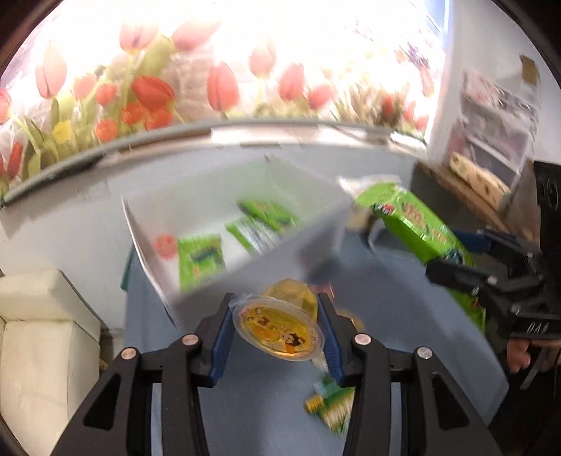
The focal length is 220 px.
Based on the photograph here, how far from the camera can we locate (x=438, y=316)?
27.9 cm

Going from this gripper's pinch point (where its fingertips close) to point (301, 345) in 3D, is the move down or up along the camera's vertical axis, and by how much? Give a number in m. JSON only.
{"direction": "down", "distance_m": 0.022}

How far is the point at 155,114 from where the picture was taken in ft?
0.965

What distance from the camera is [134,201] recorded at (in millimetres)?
266

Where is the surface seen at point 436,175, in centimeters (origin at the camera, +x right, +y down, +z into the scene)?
(52.4, -21.8, 53.9)

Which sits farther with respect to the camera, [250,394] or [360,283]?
[360,283]

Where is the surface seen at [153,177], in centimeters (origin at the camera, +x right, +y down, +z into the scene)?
(-26.8, -14.0, 39.7)

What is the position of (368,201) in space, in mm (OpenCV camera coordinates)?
(62, -28, 134)

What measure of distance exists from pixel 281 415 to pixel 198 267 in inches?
9.06

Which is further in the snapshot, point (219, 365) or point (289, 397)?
point (289, 397)

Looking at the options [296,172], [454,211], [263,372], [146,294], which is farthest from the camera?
[454,211]

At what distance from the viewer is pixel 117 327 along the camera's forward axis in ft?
2.216

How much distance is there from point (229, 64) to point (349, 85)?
289 millimetres

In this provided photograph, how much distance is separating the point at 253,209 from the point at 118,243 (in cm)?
38.1

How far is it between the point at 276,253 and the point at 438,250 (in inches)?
5.97

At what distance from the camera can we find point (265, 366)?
0.223 m

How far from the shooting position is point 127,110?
0.261m

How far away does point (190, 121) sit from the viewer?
0.335 metres

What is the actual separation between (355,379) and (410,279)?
349 millimetres

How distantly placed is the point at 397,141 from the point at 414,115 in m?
0.142

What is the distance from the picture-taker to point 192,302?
0.169 metres

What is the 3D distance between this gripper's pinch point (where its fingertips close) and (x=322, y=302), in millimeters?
33

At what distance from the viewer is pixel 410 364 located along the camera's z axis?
0.065m

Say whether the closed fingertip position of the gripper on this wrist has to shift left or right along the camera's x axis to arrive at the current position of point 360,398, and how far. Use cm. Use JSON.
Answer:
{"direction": "right", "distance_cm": 2.7}

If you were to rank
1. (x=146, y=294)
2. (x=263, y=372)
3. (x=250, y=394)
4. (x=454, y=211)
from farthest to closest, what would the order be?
(x=454, y=211) > (x=146, y=294) > (x=263, y=372) > (x=250, y=394)

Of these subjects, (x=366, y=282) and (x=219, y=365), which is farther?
(x=366, y=282)

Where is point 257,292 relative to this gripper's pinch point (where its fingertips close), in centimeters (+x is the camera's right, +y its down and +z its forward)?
(-2.2, 2.2, 11.1)
